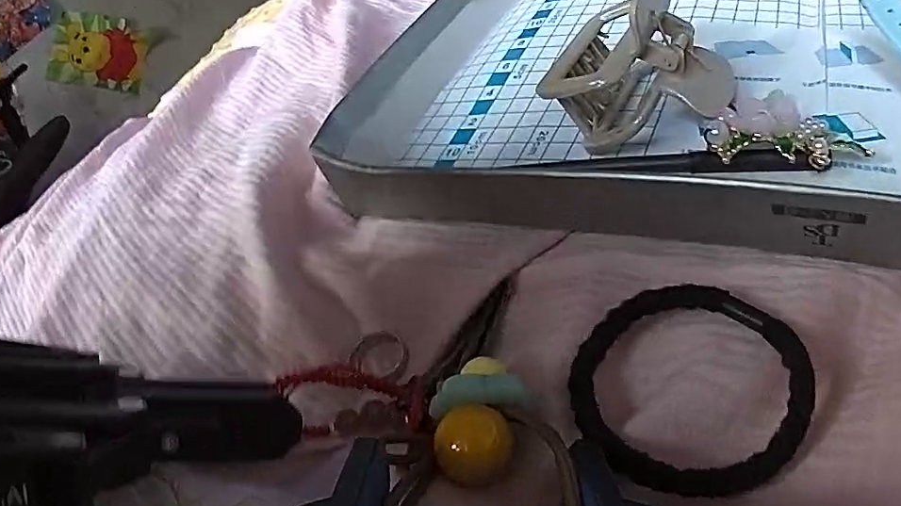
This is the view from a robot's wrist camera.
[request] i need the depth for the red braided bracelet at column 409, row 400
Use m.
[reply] 0.156 meters
